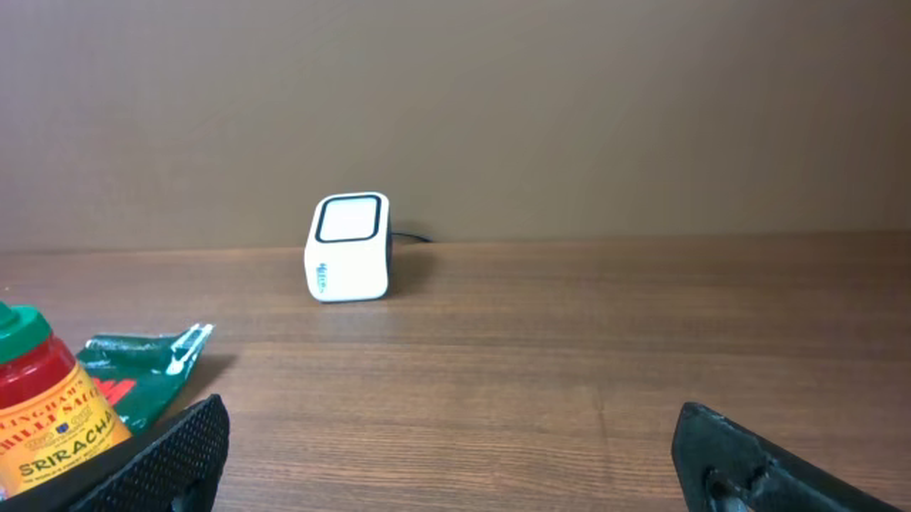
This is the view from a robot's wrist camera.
### how far ahead of the gripper tips is the green packet at (137, 367) along its axis
Give it in inches. Format: JSON
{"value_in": 9.8}

### how far ahead of the gripper tips is the bottle at (61, 425) along its axis
Give it in inches. Format: JSON
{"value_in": 3.8}

### In this picture, the bottle at (61, 425) is left of the gripper or right? Format: JSON
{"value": "left"}

### can u tell if the green packet at (137, 367) is left or right of gripper
Format: JSON
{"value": "left"}

### Looking through the gripper camera, what's the vertical distance between the gripper's aim line and the bottle at (61, 425)? Give it in inches. Format: JSON Positive means up.
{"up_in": -3.9}

